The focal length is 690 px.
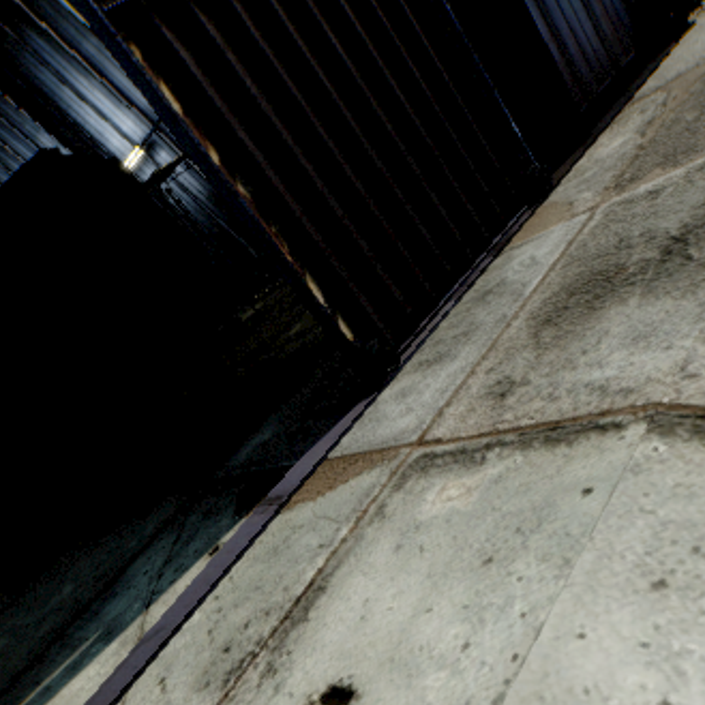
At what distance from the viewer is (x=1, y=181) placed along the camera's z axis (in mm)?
29959

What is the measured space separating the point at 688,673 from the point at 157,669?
4257mm

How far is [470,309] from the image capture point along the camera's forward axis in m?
8.07

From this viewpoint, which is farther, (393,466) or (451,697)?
(393,466)

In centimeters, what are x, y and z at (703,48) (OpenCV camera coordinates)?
(569, -474, 1175)

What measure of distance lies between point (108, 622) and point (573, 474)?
17.8 feet

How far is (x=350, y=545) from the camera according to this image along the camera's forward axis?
503 centimetres

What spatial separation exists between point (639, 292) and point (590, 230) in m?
2.31

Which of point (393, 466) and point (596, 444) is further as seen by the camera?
point (393, 466)

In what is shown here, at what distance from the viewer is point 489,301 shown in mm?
7873

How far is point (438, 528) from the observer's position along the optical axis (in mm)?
4430

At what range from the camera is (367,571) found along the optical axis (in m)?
4.54

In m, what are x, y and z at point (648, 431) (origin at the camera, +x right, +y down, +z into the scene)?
(1.72, 0.48, 3.87)

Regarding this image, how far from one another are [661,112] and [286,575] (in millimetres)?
8436

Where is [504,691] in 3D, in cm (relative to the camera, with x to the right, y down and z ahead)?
(69, 155, 287)

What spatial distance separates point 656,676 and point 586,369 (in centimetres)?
268

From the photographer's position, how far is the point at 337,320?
7.75 meters

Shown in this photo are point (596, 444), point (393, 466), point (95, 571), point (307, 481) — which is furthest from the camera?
point (95, 571)

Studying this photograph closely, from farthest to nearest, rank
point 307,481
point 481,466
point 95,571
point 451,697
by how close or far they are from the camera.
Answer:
point 95,571
point 307,481
point 481,466
point 451,697

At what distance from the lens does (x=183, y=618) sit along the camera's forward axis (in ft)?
18.9

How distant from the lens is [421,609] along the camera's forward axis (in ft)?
12.4

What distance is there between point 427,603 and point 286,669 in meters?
1.09
